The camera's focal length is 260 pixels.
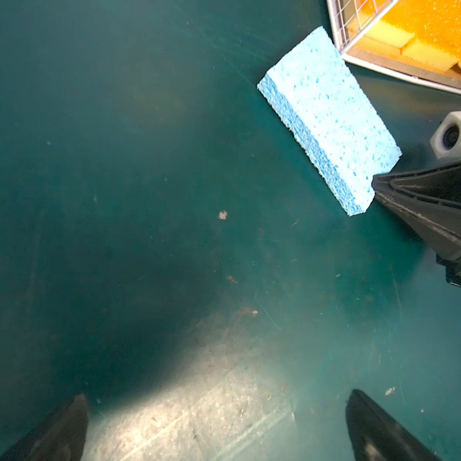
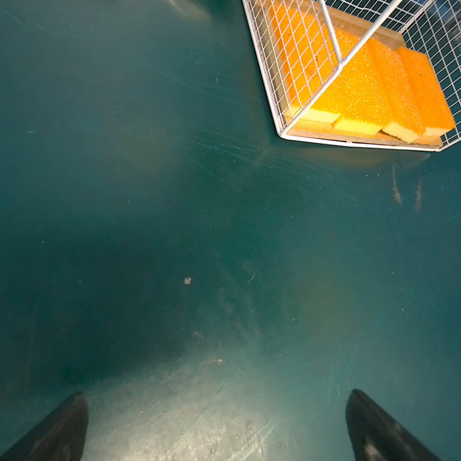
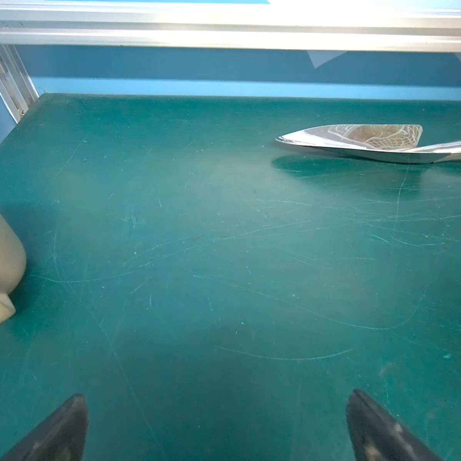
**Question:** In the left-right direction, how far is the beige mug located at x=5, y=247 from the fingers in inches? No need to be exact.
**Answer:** 5 inches left

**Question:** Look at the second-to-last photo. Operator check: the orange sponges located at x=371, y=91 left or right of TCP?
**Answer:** right

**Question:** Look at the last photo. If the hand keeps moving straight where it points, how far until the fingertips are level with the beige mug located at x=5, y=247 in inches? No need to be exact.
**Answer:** 3 inches

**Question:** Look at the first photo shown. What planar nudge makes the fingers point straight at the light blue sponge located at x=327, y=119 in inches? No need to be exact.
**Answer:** 3 inches right and 3 inches up

